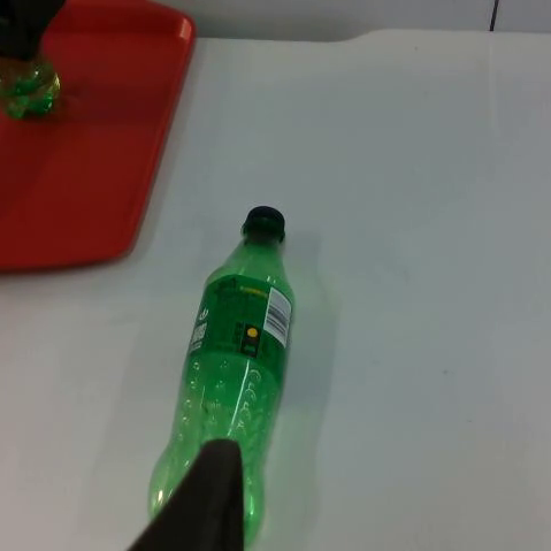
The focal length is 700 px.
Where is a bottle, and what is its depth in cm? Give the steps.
Location: (236, 356)
Endpoints: (187, 355), (282, 382)
Size in the image = √((282 - 187)² + (382 - 355)²) = 99 px
Real size ≈ 5.8 cm
Distance = focal length · real size / size in the image = 700 · 5.8 / 99 = 41.0 cm
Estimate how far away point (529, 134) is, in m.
0.608
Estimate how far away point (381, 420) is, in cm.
43.7
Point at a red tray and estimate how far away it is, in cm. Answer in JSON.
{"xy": [41, 193], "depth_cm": 58.7}
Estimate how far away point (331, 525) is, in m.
0.397
